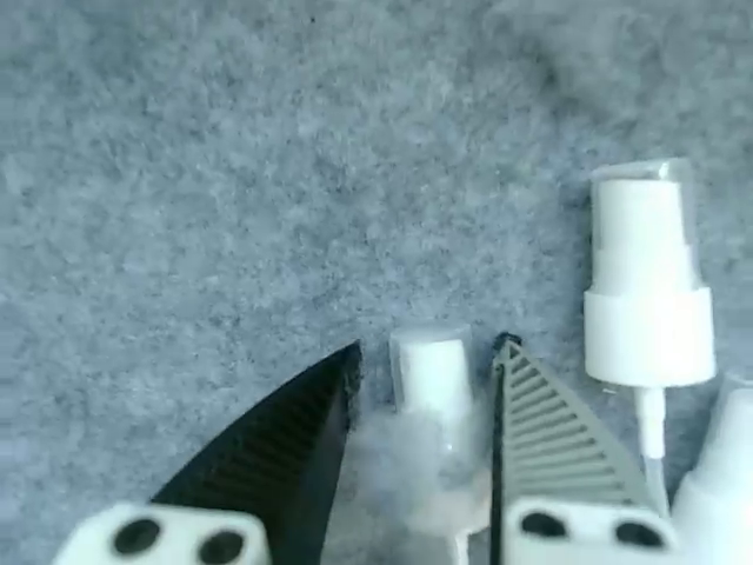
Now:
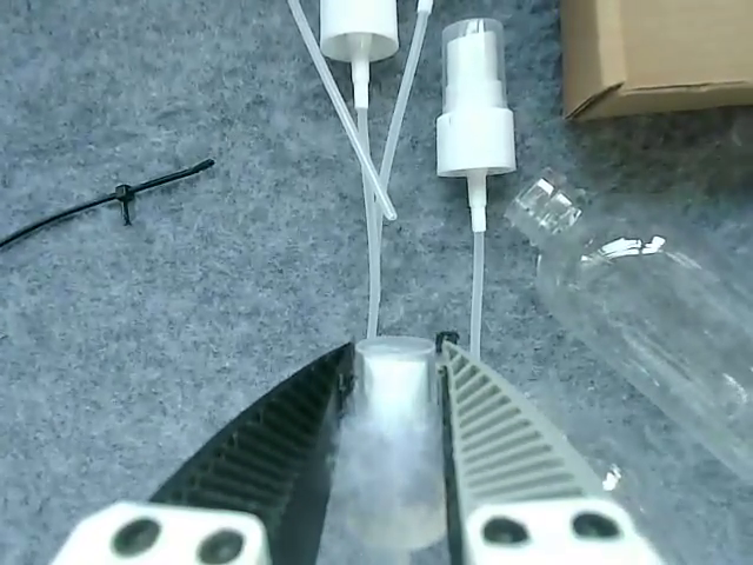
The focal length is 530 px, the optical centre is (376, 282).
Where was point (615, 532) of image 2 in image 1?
on the gripper
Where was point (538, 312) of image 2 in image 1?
out of view
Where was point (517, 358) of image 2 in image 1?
out of view
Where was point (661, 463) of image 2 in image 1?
out of view
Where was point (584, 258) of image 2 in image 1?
out of view
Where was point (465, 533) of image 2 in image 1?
on the gripper
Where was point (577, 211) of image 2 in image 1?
out of view
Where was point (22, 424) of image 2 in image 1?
out of view
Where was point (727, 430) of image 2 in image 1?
out of view
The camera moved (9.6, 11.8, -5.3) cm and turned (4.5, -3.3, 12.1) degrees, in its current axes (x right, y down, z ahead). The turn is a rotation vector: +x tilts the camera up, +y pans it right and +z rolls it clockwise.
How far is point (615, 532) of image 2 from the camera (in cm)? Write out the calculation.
Same point in image 1: it moves with the camera, so can't triangulate
Depth by eye ≈ 7.3 cm
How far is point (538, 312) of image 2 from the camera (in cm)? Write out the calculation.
Same point in image 1: out of view, so can't triangulate
Depth by eye ≈ 17.4 cm
